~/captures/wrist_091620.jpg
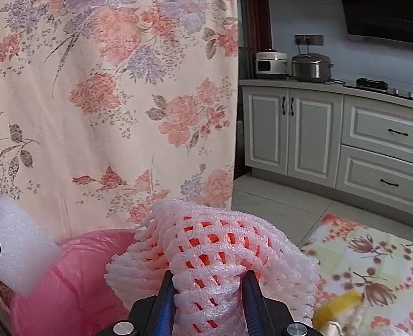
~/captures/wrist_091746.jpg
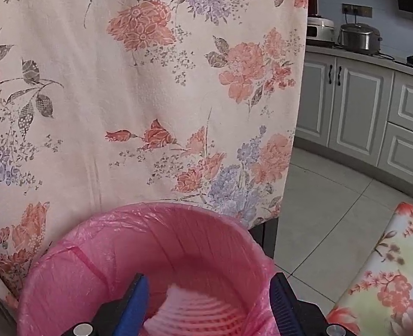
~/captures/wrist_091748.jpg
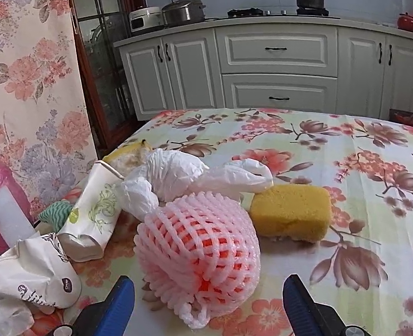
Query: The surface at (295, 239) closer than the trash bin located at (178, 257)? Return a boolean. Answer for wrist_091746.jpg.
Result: False
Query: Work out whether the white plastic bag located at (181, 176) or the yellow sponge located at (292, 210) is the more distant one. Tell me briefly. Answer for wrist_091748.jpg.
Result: That would be the white plastic bag.
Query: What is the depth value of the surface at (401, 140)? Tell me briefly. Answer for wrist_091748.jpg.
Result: Close to 33.5 centimetres.
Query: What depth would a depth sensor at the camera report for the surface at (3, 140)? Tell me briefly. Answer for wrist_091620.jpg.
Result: Roughly 30.7 centimetres.
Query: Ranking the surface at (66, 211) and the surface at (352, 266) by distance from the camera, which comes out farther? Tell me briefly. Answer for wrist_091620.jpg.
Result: The surface at (66, 211), by depth.
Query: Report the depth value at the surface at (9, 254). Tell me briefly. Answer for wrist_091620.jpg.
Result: It's roughly 16.0 centimetres from the lens.
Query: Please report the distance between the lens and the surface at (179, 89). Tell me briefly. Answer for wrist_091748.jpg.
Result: About 183.9 centimetres from the camera.
